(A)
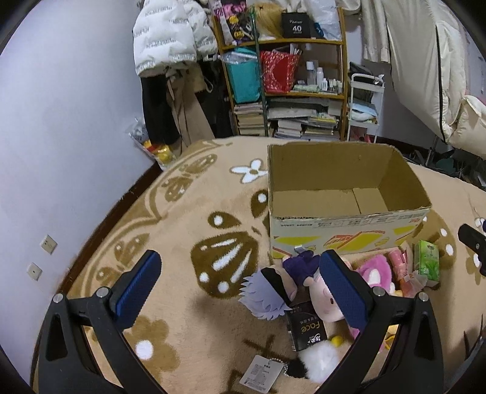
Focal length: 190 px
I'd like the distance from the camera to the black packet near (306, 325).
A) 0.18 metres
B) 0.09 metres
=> A) 0.18 metres
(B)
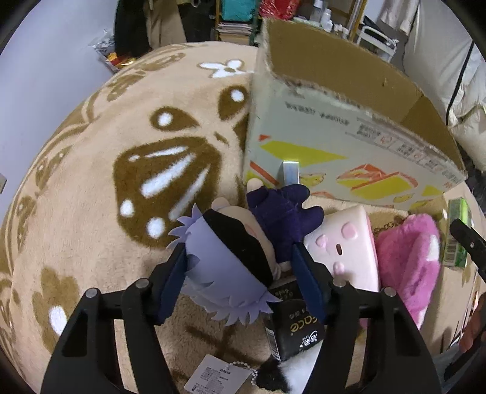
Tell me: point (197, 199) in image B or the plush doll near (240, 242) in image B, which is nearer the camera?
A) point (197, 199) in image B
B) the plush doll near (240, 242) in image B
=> B) the plush doll near (240, 242) in image B
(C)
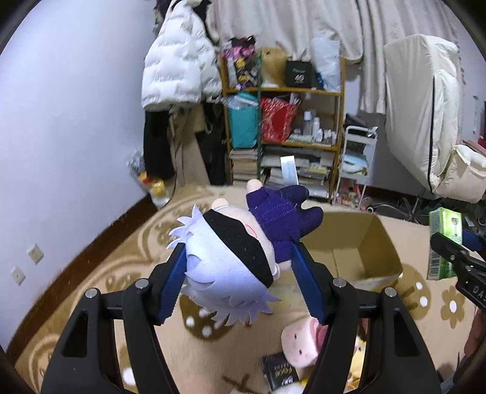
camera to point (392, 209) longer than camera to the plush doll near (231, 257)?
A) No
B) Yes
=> B) Yes
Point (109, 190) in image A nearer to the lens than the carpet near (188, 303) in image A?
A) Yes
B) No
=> B) No
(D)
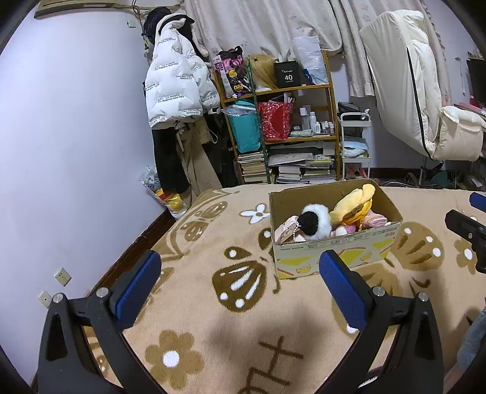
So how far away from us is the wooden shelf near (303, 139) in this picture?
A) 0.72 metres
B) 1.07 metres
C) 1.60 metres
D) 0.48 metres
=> B) 1.07 metres
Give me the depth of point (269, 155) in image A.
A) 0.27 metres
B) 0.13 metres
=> A) 0.27 metres
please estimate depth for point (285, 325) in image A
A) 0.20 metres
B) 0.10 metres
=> A) 0.20 metres
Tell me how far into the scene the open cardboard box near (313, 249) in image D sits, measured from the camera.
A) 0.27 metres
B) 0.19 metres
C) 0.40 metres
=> A) 0.27 metres
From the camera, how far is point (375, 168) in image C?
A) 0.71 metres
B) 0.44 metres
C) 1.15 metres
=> C) 1.15 metres
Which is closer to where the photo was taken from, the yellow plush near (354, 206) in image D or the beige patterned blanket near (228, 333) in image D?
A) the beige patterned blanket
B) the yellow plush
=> A) the beige patterned blanket
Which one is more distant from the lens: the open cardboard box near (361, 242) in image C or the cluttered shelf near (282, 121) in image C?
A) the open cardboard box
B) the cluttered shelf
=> B) the cluttered shelf
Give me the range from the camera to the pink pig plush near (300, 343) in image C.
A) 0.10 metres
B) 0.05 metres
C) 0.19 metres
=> C) 0.19 metres
